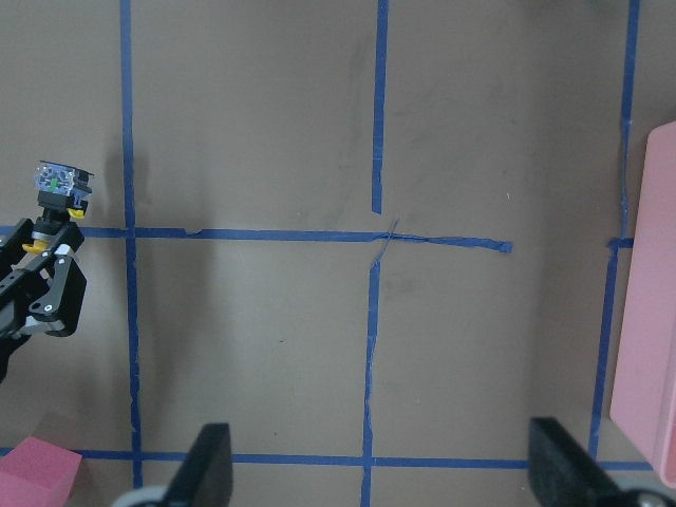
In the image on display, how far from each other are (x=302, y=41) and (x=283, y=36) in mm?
18

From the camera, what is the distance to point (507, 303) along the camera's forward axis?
489mm

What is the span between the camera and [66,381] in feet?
1.66

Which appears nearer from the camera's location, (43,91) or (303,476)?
(43,91)

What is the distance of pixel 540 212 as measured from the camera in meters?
0.48

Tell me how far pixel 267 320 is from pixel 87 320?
18.3 centimetres

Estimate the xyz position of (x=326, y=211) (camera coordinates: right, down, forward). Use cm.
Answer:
(-1.2, -4.2, 47.9)

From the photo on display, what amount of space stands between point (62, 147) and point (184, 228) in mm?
139

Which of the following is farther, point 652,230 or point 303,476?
point 303,476

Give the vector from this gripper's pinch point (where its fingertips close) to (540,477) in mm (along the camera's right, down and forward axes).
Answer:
(44, 5, -23)

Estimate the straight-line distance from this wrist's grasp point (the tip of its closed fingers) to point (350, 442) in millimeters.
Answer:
377

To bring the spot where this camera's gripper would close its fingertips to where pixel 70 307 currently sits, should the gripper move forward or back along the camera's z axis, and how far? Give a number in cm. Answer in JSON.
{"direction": "forward", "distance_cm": 23.7}

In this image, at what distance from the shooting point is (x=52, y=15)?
17.93 inches

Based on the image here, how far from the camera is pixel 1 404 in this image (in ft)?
1.67

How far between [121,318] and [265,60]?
0.29m

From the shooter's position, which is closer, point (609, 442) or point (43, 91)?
point (43, 91)

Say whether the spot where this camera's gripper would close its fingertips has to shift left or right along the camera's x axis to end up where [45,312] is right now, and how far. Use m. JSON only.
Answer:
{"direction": "left", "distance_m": 0.237}

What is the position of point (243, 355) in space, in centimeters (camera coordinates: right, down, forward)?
(-9.8, 10.2, 50.0)

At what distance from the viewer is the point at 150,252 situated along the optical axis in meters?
0.48

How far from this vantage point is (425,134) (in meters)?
0.47

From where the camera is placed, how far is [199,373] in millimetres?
503

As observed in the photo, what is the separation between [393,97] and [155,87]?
22.5 centimetres

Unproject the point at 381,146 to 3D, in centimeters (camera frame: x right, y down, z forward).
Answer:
(4.1, -10.4, 46.9)

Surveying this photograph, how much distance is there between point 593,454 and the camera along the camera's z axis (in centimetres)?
51.1

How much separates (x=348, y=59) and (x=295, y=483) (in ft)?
1.42
